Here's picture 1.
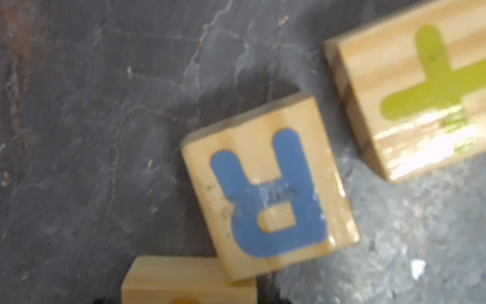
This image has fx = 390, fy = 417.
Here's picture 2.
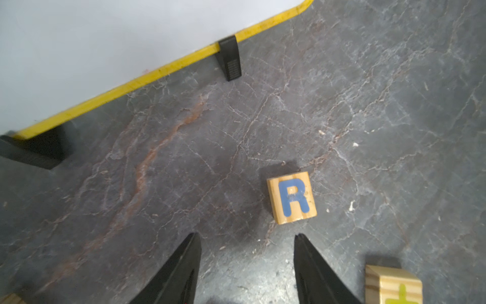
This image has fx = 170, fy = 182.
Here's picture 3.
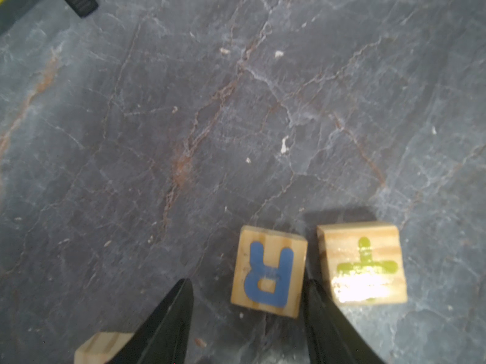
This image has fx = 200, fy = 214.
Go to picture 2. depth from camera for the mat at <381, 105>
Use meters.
0.150 meters
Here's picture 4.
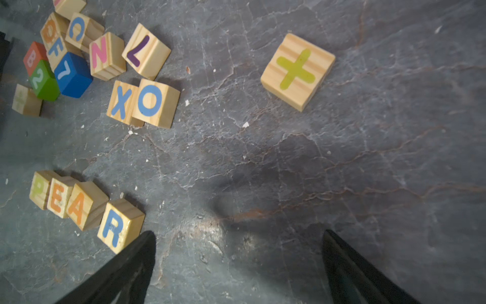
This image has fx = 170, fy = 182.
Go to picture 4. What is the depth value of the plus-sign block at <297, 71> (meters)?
0.095 meters
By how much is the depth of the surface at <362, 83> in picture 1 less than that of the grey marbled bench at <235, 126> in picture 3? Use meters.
0.029 meters
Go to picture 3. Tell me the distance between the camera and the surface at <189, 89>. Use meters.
0.113 meters
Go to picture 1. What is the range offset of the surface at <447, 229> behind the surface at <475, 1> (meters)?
0.025 meters
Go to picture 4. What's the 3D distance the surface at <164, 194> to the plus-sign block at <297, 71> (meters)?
0.129 meters
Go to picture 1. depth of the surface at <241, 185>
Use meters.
0.083 meters
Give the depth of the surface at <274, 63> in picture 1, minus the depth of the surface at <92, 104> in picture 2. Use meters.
-0.022 meters
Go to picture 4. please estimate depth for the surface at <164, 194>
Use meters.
0.140 meters
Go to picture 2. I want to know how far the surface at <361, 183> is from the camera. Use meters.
0.139 meters
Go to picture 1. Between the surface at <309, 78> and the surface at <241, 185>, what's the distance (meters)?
0.029 meters
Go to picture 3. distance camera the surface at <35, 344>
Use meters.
0.112 meters
